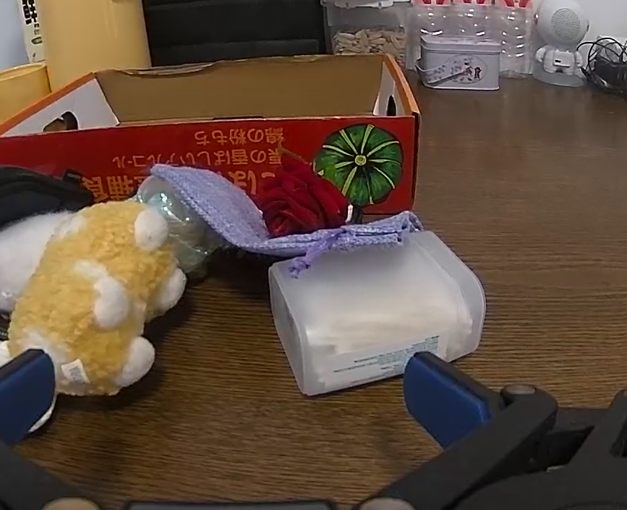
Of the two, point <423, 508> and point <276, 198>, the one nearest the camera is point <423, 508>.
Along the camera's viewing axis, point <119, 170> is 14.2 inches out.
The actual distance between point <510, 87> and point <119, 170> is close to 21.9 inches.
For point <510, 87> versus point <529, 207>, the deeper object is point <510, 87>.
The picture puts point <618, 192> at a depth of 15.7 inches.
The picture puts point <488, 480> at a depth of 2.8 inches.
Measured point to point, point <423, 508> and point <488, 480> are 0.6 inches apart.
